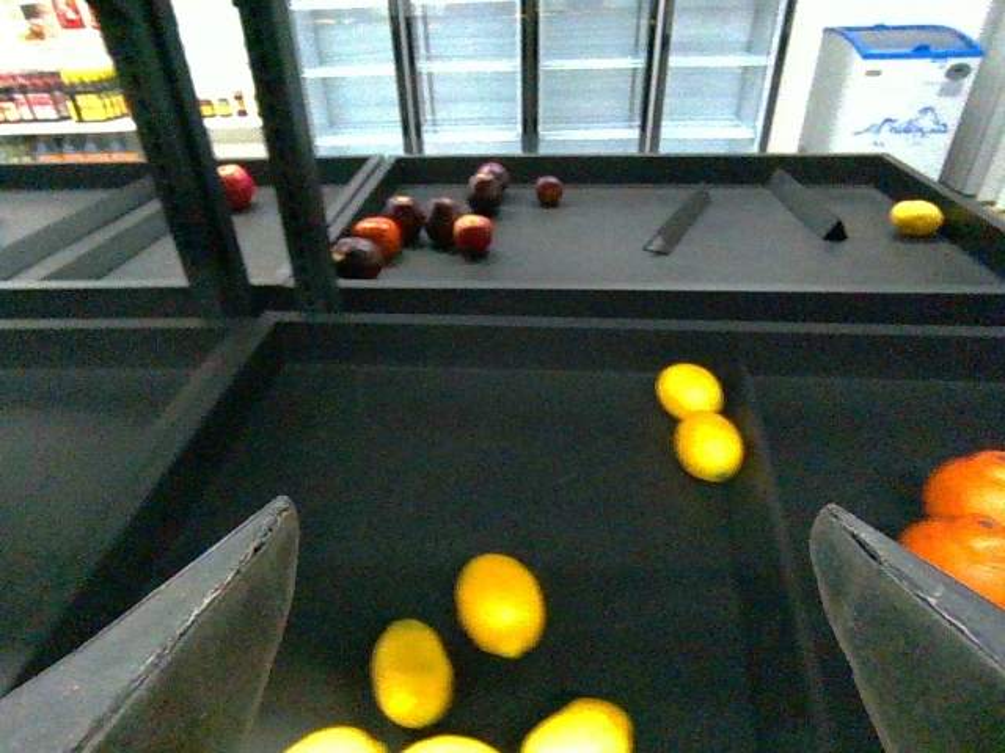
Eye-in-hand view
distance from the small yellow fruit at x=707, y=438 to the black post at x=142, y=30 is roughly 75 centimetres
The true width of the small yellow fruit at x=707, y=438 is 7 centimetres.
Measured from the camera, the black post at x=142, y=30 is 67 centimetres away.
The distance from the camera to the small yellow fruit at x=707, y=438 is 67 centimetres.
